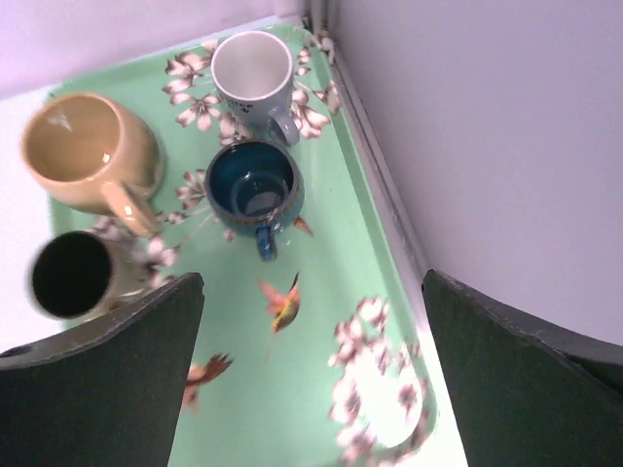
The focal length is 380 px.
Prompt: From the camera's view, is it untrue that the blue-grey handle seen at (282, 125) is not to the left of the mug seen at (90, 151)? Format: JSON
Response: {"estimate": "no"}

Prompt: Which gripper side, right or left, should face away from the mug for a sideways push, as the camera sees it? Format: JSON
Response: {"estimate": "right"}

